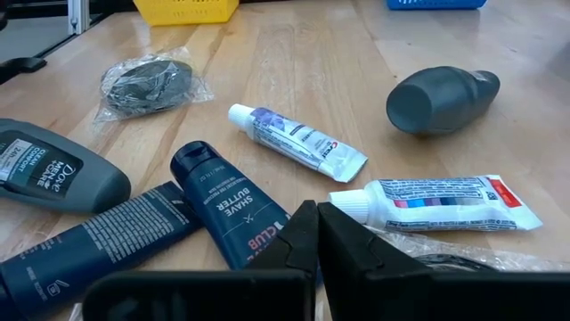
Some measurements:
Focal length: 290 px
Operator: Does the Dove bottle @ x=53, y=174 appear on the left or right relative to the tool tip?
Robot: left
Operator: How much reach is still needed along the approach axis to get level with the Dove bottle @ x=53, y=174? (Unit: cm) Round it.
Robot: around 5 centimetres
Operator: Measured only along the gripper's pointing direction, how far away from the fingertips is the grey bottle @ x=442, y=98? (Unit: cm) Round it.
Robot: around 8 centimetres
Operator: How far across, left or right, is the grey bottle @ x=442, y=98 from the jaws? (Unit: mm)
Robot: right by 84 millimetres
